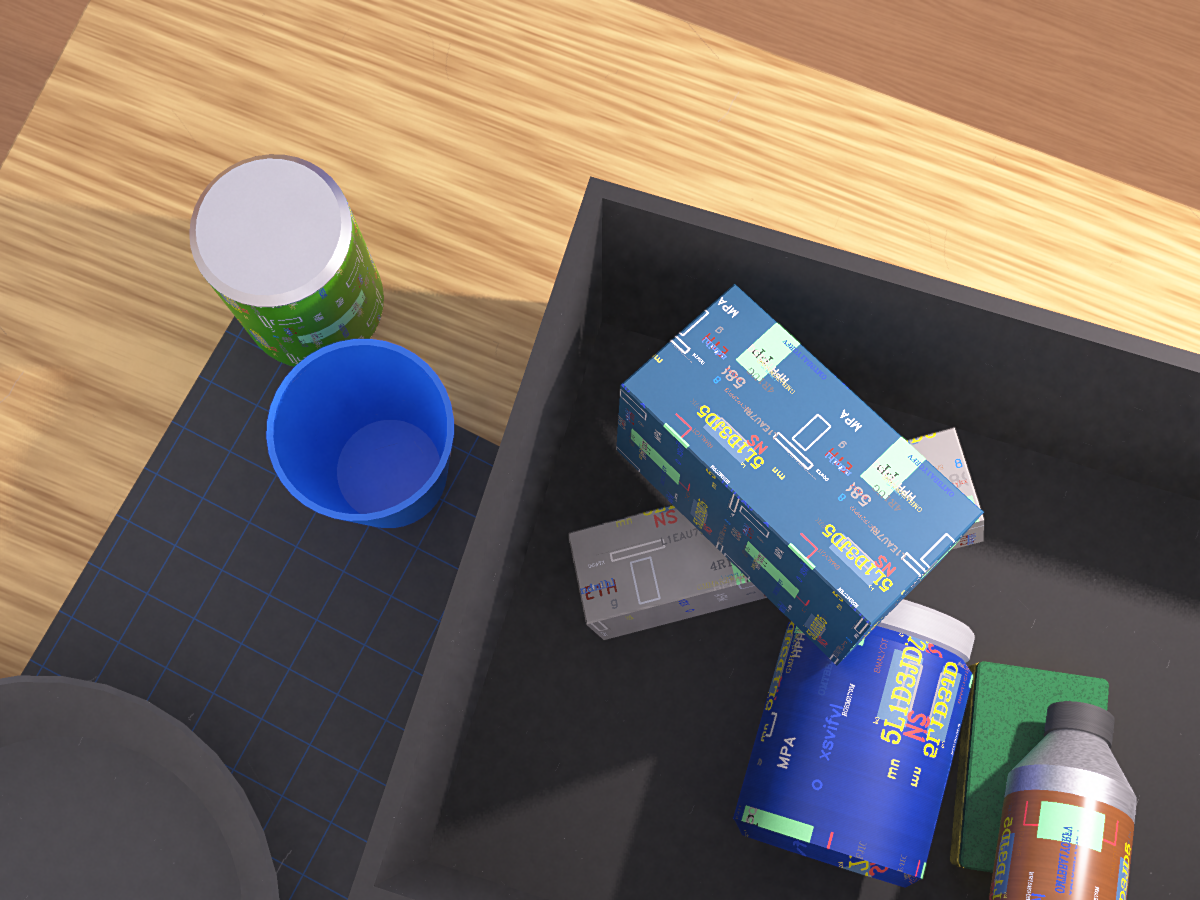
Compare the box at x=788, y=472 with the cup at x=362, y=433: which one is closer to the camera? box
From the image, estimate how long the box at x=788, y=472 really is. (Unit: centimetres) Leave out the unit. 13.9
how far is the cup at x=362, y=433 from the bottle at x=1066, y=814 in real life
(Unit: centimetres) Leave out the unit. 38.3
